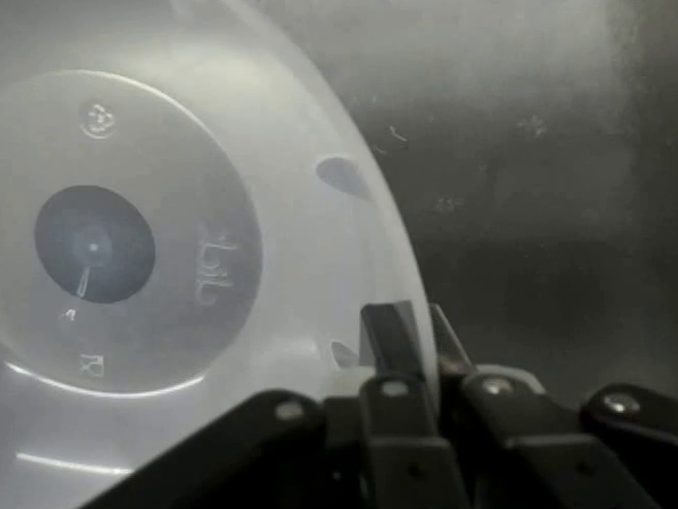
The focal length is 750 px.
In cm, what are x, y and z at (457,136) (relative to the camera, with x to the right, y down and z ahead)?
(5.2, -5.2, 34.2)

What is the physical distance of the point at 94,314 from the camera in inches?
9.40

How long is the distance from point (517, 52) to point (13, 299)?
0.22 meters

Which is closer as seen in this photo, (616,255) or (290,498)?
(290,498)

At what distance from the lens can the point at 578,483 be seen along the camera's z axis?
0.10 meters

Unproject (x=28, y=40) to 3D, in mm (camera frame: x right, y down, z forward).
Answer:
(-83, -57, 195)

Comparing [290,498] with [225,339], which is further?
[225,339]

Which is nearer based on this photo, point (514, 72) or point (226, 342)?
point (226, 342)

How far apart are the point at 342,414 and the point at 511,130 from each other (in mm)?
236

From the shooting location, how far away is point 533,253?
0.35 metres

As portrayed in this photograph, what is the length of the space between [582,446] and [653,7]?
0.25 m

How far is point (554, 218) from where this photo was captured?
0.34 metres

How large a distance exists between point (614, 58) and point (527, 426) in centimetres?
24.1

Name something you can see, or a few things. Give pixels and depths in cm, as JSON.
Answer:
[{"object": "bowl", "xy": [3, 253], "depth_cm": 23.1}]

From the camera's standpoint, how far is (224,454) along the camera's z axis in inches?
4.25

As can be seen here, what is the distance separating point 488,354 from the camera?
1.194 ft

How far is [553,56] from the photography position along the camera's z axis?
32.3 cm

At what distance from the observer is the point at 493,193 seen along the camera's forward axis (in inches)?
13.55
